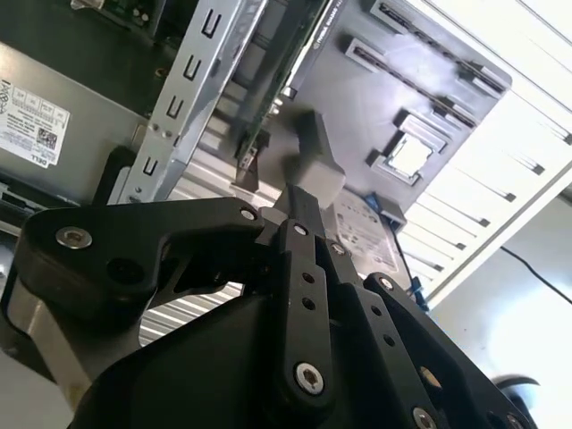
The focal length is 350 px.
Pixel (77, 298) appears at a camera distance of 6.5 centimeters.
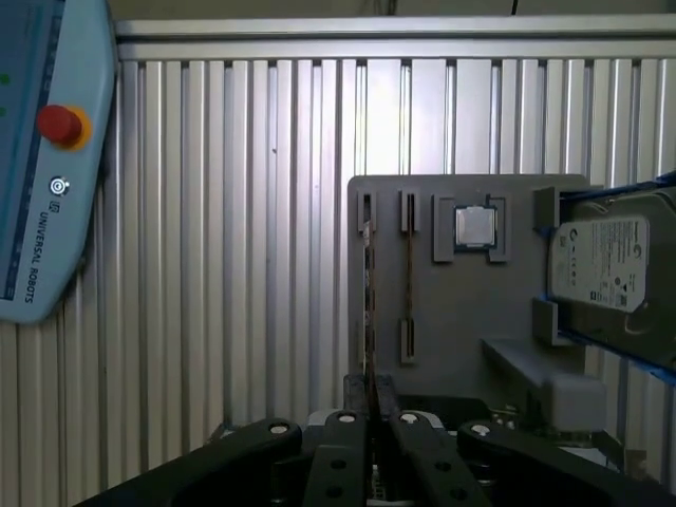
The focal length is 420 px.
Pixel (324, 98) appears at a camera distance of 36.7 centimeters.
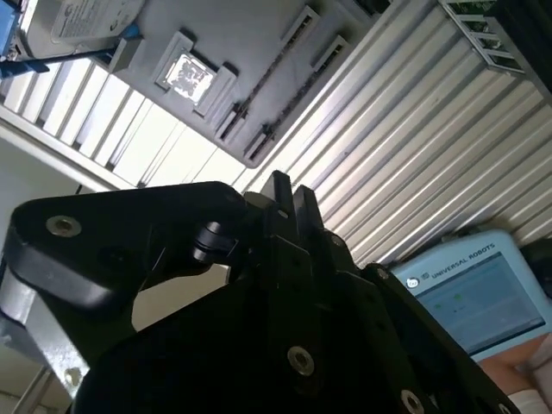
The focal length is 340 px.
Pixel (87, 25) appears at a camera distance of 23.0 centimeters.
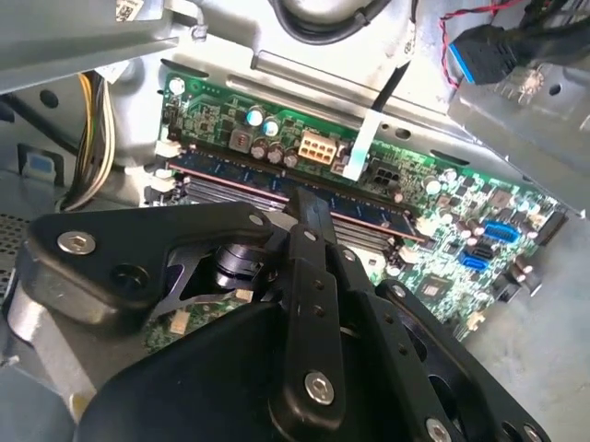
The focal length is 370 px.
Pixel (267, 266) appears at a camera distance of 11.0 centimeters.
